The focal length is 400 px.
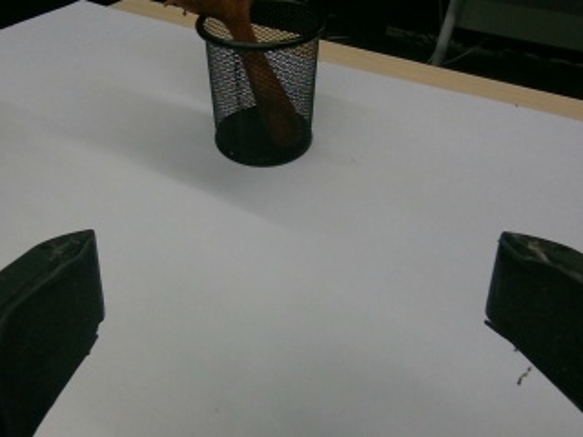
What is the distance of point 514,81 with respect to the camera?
1.741 m

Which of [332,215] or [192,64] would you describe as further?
[192,64]

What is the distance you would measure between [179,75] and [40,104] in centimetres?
14.1

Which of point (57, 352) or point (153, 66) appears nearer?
point (57, 352)

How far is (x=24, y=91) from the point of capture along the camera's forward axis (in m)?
0.382

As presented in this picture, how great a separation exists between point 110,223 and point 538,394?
265 mm

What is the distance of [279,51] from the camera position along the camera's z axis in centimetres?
24.9

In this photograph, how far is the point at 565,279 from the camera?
70mm

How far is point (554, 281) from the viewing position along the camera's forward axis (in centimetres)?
7.2

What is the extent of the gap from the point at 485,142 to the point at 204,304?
0.267 m

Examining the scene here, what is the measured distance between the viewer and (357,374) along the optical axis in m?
0.201

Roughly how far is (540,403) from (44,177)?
34.7cm

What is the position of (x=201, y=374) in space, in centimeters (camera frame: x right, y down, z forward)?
(-4.6, 7.9, 19.6)

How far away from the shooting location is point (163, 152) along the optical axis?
32.1cm

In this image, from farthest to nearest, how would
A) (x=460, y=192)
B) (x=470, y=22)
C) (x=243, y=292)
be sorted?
(x=470, y=22) → (x=460, y=192) → (x=243, y=292)

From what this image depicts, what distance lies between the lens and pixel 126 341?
20.5cm

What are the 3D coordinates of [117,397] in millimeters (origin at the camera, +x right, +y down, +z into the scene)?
(-85, 87, 185)
